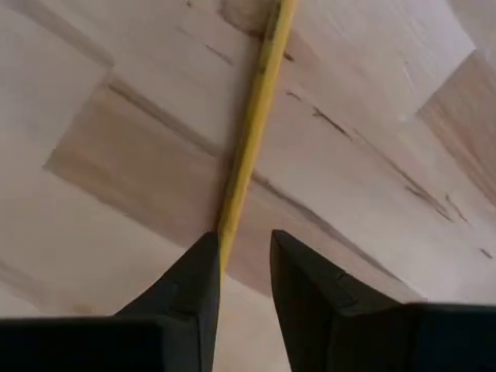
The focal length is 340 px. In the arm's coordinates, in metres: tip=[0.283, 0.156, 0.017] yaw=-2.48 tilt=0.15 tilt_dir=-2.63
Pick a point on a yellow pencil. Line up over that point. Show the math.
Yellow pencil: pixel (279, 26)
Spot straight below the gripper: (229, 211)
Gap right in the picture ≈ 0.015 m
Gap up in the picture ≈ 0.065 m
Picture right, in the arm's axes = (cos(yaw), sin(yaw)) = (cos(-2.48), sin(-2.48)) = (-0.789, -0.614)
Picture up, in the arm's axes = (-sin(yaw), cos(yaw)) = (0.614, -0.789)
Move = gap right * picture right + gap up * picture up = 0.015 * (-0.789, -0.614) + 0.065 * (0.614, -0.789) = (0.028, -0.060) m
Goal = tip + move = (0.283, 0.156) + (0.028, -0.060) = (0.311, 0.096) m
Distance to move = sqrt(0.028^2 + (-0.060)^2) = 0.066 m
Lined up before the move (within 0.02 m)? 0.066 >= 0.02, so no
